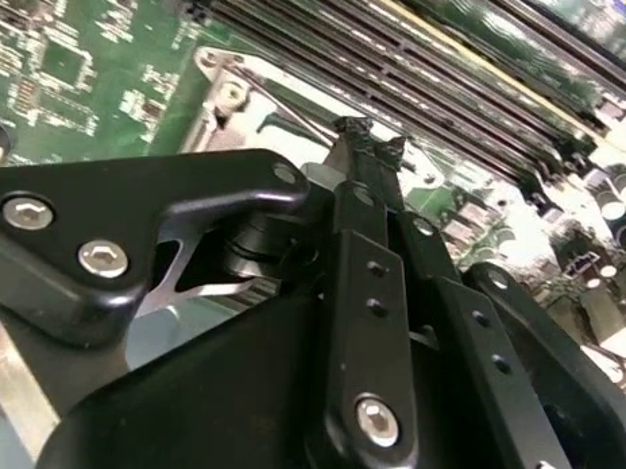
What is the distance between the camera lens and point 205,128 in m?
0.19

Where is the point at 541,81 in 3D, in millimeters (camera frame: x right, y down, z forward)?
(78, -52, 178)

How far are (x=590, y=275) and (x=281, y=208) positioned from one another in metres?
0.17

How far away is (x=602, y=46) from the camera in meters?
0.17

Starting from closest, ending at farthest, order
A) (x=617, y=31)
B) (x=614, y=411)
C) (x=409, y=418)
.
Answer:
1. (x=409, y=418)
2. (x=614, y=411)
3. (x=617, y=31)

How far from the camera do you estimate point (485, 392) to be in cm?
7.6

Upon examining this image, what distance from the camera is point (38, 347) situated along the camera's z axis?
2.77 inches

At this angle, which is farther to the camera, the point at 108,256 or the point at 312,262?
the point at 312,262

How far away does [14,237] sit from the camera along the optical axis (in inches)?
2.71

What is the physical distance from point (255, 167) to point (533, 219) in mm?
149

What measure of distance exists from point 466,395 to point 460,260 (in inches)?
6.38

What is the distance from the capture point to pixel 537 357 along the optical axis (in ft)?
0.34

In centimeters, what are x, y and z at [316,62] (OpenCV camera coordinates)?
(0.1, -5.8, 17.6)

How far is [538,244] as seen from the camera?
0.23m

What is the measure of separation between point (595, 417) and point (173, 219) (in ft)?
0.26

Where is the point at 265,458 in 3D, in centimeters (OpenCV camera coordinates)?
(-0.5, 2.5, 6.2)

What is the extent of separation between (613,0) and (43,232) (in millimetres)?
171

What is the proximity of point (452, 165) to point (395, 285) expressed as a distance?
0.12m

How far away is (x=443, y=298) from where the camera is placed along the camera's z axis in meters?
0.10

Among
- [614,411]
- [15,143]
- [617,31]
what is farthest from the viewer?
[15,143]

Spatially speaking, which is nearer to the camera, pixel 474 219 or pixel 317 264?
pixel 317 264

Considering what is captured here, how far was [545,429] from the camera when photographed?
0.07 m

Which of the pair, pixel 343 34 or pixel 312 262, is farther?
pixel 343 34
